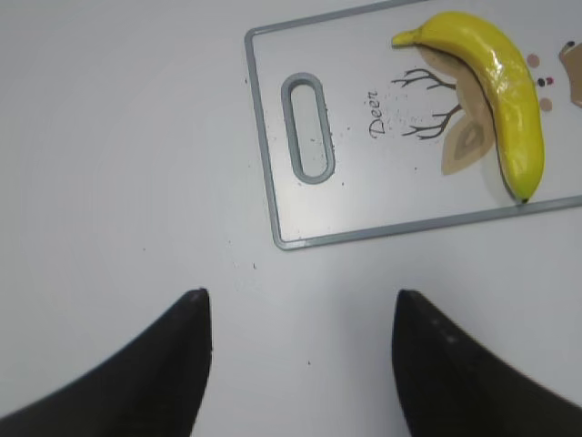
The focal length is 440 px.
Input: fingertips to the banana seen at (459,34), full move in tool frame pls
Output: 5.5 inches right, 2.9 inches up, 12.4 inches forward
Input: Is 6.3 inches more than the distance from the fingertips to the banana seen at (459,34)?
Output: no
